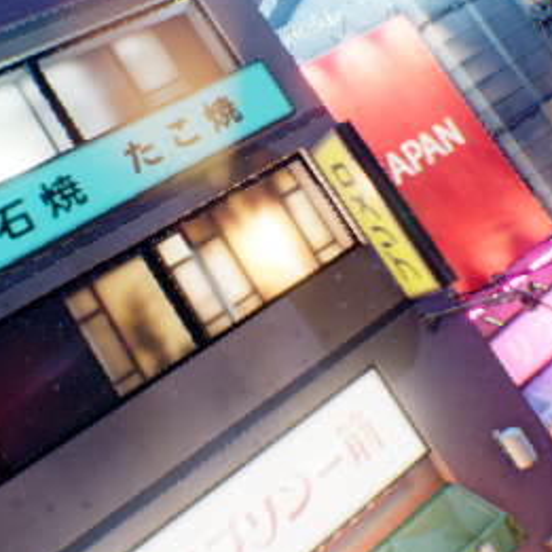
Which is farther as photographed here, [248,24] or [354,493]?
[248,24]

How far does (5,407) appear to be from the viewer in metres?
8.40

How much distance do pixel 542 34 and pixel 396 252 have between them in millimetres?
7872

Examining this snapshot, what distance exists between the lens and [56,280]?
8.24 metres

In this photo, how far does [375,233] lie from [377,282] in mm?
682

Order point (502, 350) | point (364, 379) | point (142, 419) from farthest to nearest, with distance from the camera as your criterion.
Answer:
point (502, 350), point (364, 379), point (142, 419)

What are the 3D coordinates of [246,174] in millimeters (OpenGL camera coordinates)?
(-436, 1464, -9351)

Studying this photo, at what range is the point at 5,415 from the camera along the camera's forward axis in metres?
8.38

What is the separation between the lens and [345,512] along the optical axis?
898 centimetres

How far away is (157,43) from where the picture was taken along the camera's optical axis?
9987 mm

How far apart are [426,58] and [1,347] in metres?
9.20

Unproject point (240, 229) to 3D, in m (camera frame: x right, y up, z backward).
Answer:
(-0.55, 0.73, -9.82)

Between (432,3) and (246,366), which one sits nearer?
(246,366)

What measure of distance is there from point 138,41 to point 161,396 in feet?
17.4

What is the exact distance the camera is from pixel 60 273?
826 centimetres

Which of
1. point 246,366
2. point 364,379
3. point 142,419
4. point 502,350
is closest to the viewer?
point 142,419

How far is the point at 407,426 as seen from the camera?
31.1 ft

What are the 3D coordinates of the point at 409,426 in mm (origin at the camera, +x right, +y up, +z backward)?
(1732, -1919, -9501)

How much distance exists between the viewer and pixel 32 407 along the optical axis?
8.50m

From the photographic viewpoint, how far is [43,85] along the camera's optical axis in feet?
28.8

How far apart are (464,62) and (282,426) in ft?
26.1

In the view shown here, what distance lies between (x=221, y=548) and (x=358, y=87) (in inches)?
312

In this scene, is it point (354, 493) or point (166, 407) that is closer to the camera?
point (166, 407)
